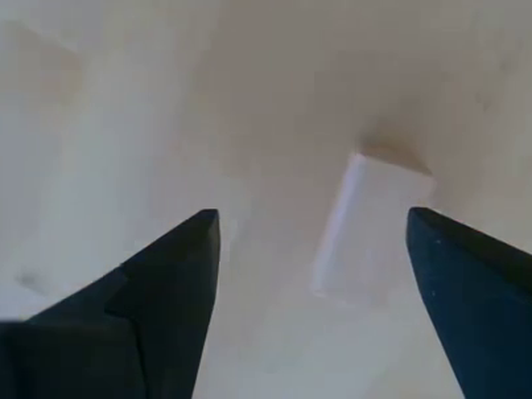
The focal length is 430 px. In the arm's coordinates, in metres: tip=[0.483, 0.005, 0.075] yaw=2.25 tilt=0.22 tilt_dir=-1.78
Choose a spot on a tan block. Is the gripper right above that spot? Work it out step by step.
Tan block: pixel (362, 226)
Going straight down, the gripper lands at: (322, 170)
Gap right in the picture ≈ 0.017 m
Gap up in the picture ≈ -0.019 m
Picture right, in the arm's axes = (cos(yaw), sin(yaw)) = (cos(2.25), sin(2.25)) = (-0.628, 0.778)
Picture up, in the arm's axes = (-sin(yaw), cos(yaw)) = (-0.778, -0.628)
Move = gap right · picture right + gap up · picture up = 0.017 · (-0.628, 0.778) + (-0.019) · (-0.778, -0.628) = (0.004, 0.025) m
Target = tip + move = (0.483, 0.005) + (0.004, 0.025) = (0.487, 0.030) m
Length of the move = √(0.004² + 0.025²) = 0.025 m
Lined up (within 0.02 m)? 0.025 ≥ 0.02, so no
